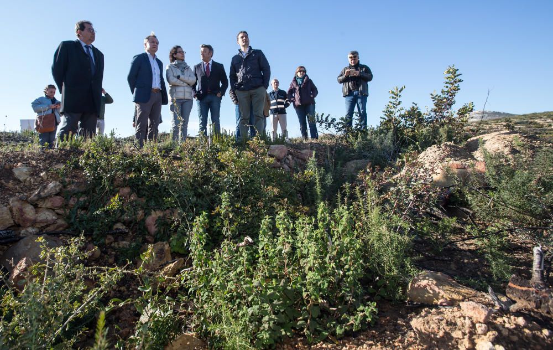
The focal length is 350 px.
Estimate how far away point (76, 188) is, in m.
3.70
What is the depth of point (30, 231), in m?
3.35
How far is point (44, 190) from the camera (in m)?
3.60
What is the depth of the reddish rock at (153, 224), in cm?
360.7
